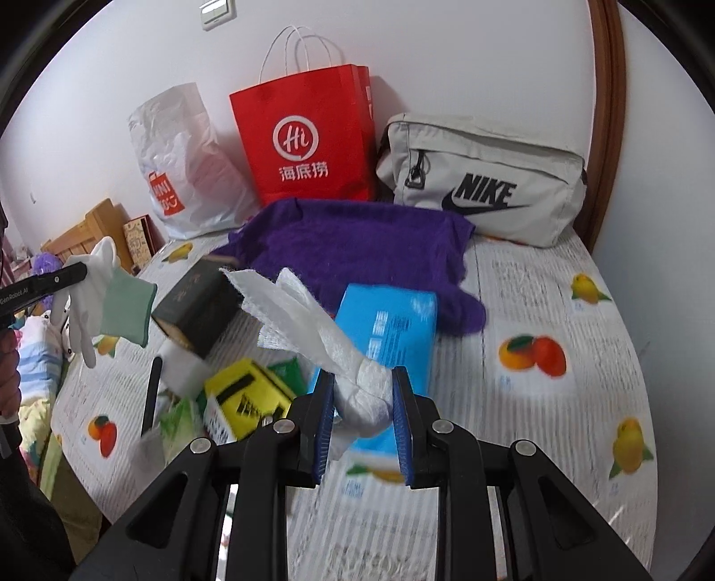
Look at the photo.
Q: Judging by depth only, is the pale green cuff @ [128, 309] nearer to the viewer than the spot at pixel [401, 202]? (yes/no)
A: Yes
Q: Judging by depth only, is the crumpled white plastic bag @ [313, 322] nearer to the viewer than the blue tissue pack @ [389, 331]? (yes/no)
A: Yes
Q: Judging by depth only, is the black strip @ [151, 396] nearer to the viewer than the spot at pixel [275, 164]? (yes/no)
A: Yes
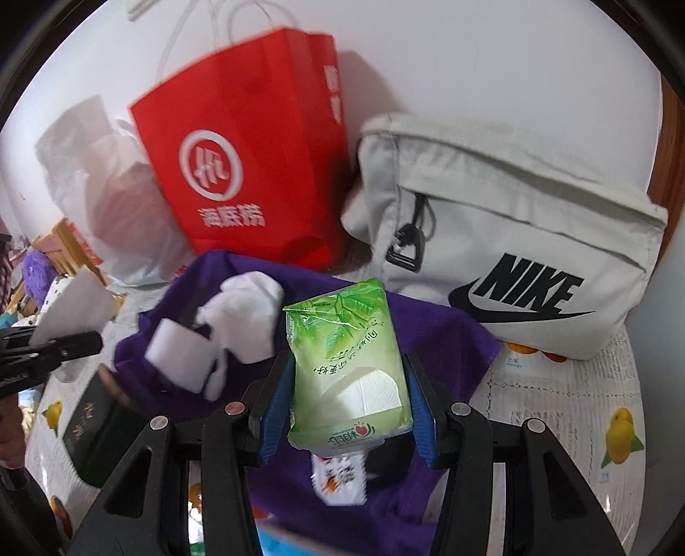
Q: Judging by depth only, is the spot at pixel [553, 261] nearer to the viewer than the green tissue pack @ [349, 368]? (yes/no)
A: No
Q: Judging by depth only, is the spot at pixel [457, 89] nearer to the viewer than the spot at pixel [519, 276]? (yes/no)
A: No
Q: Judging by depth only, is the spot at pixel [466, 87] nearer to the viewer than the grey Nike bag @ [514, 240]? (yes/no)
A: No
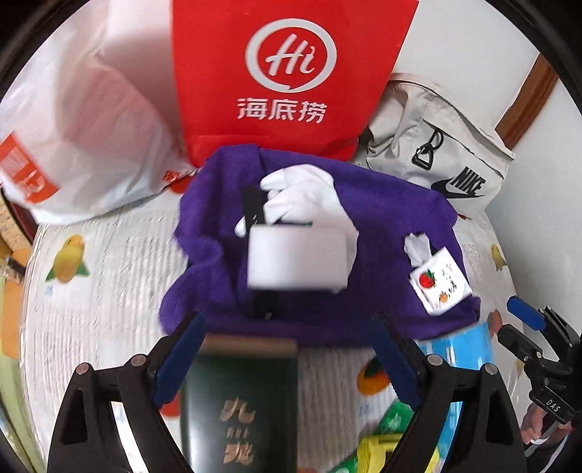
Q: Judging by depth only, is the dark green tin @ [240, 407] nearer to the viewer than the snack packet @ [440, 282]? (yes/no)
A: Yes
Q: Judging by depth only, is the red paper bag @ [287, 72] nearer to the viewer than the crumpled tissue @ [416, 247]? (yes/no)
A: Yes
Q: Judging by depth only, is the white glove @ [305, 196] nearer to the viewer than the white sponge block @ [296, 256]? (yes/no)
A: No
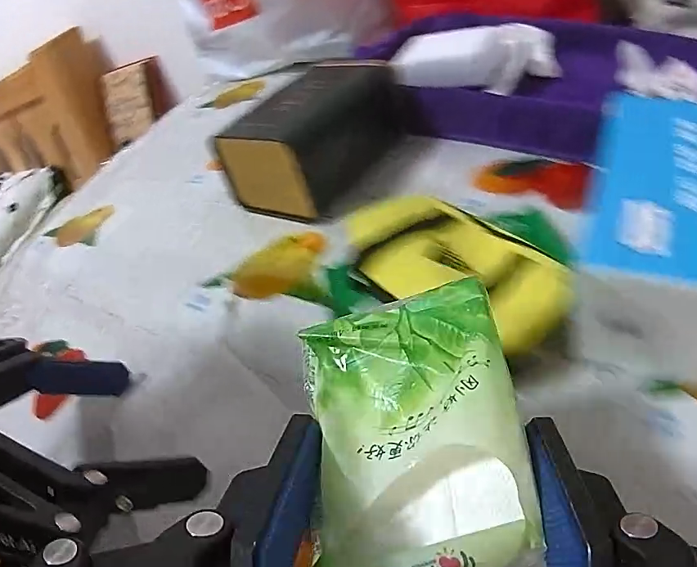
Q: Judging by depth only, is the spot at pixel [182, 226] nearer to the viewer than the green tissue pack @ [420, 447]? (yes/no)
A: No
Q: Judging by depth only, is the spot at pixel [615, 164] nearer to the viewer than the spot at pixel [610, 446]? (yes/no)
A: No
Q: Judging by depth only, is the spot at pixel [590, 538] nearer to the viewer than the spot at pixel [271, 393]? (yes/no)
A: Yes
